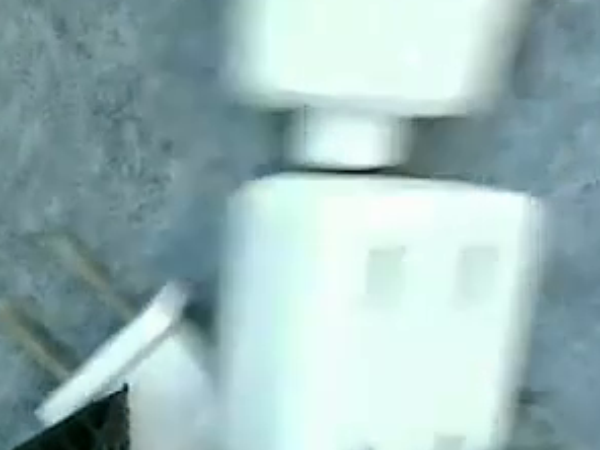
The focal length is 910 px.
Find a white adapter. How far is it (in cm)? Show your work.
Pixel: (373, 298)
Opposite edges: (222, 397), (508, 423)
Span in pixels = sqrt((508 - 222)^2 + (423 - 397)^2) = 287 px
Real span: about 3.4 cm
Depth = focal length * real span / span in pixels = 910 * 3.4 / 287 = 10.8 cm
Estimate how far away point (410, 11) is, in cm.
9.6
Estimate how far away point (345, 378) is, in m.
0.100
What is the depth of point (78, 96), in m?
0.121
